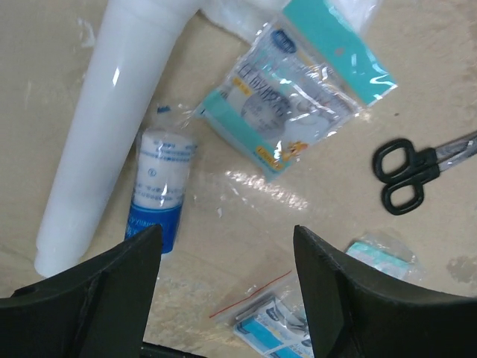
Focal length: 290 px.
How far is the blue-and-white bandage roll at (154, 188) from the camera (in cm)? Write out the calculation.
Actual span ≈ 2.9 cm
Endpoints: (135, 184), (183, 196)
Span in the image = √((183 - 135)² + (196 - 184)²) = 49 px
Distance = focal length × actual span / span in the image = 290 × 2.9 / 49 = 17.2 cm
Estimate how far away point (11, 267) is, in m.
0.211
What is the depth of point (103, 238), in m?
0.212
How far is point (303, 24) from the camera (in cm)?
15.2
